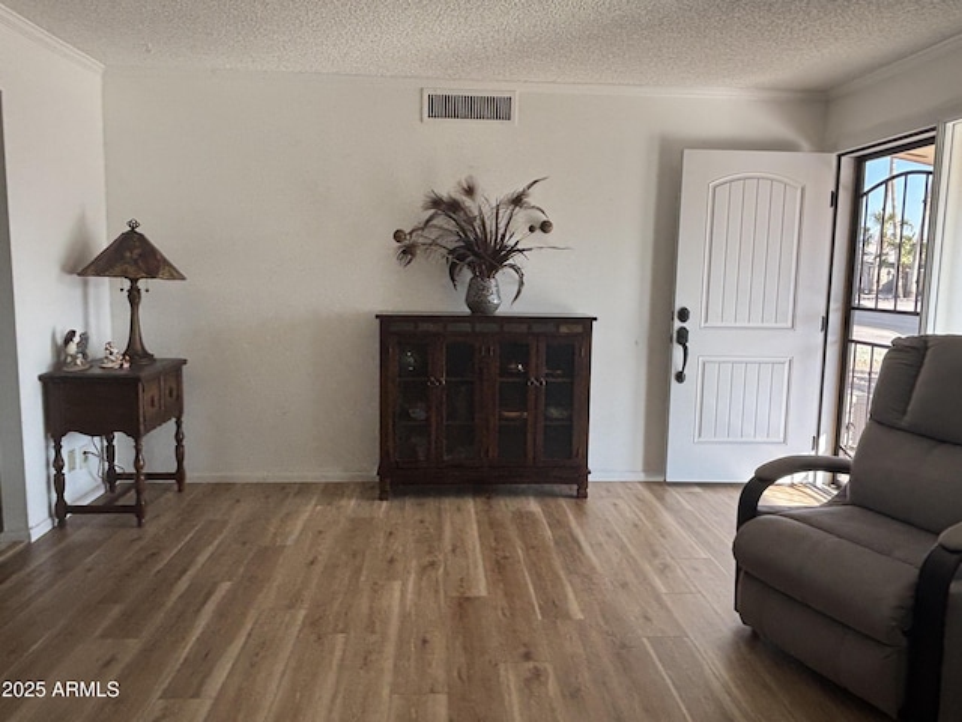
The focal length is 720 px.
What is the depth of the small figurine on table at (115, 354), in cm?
376.4
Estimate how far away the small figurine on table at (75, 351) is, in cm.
370.1
